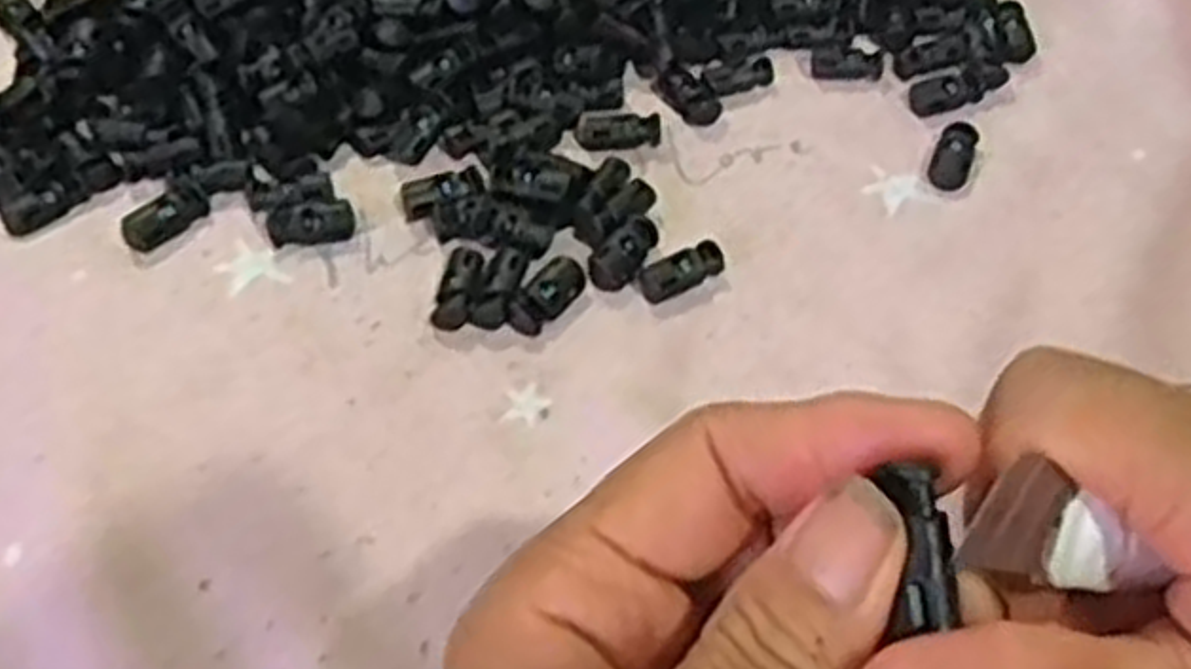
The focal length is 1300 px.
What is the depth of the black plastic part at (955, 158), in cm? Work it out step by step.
Opposite edges: (963, 121), (942, 194)
True size ≈ 2.7 cm
Size in pixels = √((963 − 942)² + (194 − 121)²) = 76 px
Distance from the camera = focal length × true size / size in pixels = 1300 × 2.7 / 76 = 46.2 cm
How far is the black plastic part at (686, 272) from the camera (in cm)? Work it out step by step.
Opposite edges: (639, 290), (723, 254)
True size ≈ 3.0 cm
Size in pixels = √((723 − 639)² + (290 − 254)²) = 91 px
Distance from the camera = focal length × true size / size in pixels = 1300 × 3.0 / 91 = 42.9 cm
